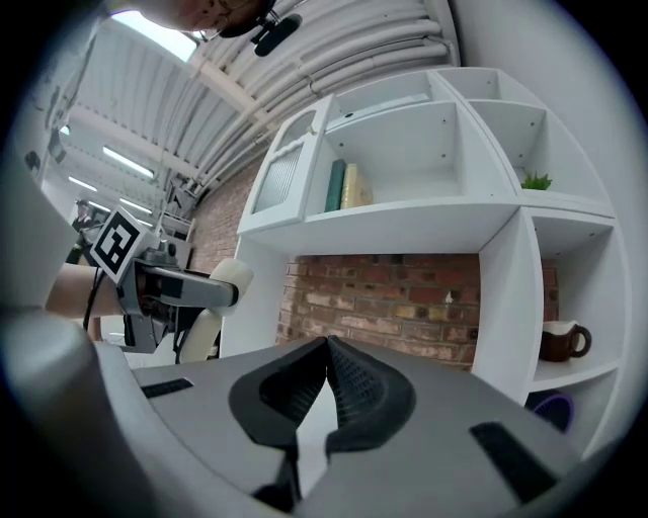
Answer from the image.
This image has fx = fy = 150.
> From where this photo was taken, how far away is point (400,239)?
35.1 centimetres
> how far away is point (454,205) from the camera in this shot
19.2 centimetres
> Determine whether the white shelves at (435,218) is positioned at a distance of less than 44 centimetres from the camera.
yes
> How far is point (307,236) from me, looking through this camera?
43.0 centimetres
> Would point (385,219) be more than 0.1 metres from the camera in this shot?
yes
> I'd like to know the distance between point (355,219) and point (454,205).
17.6 centimetres
